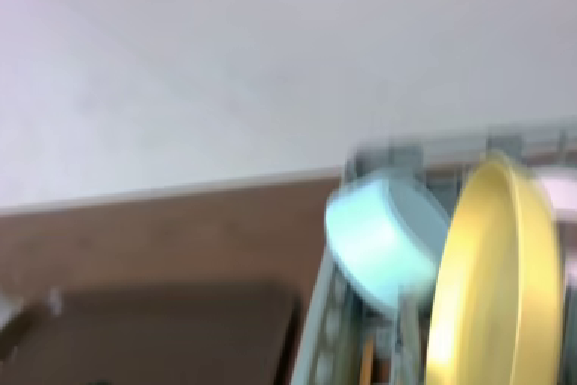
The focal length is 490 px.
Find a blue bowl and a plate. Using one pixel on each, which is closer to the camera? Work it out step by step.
Blue bowl: at (380, 234), depth: about 34.1 cm
Plate: at (486, 334), depth: about 29.2 cm
Comparison: 29.2 < 34.1
Answer: plate
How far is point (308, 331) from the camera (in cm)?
29.6
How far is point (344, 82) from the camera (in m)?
0.59
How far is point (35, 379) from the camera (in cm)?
43.4
